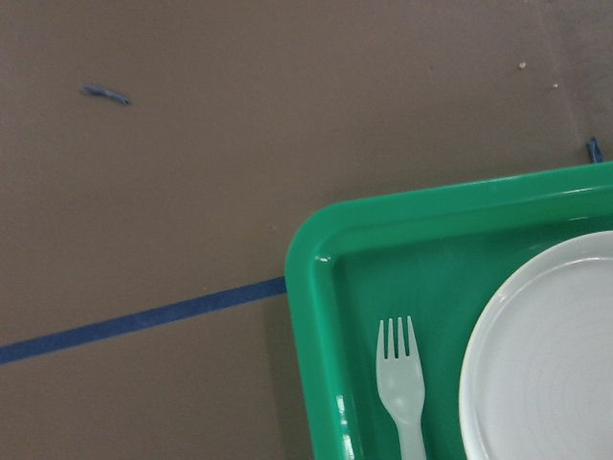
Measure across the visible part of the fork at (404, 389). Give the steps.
True size: about 2.5 cm
Edge pixels: (379, 393), (424, 386)
Apparent size = sqrt((424 - 379)^2 + (393 - 386)^2) = 46 px
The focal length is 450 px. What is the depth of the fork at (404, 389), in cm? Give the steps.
Distance from the camera = focal length * true size / apparent size = 450 * 2.5 / 46 = 24.5 cm
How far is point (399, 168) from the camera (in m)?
0.275
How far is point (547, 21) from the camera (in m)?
0.283
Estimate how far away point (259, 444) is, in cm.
26.6
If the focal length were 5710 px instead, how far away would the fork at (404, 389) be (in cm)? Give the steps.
Distance from the camera = focal length * true size / apparent size = 5710 * 2.5 / 46 = 310.3 cm
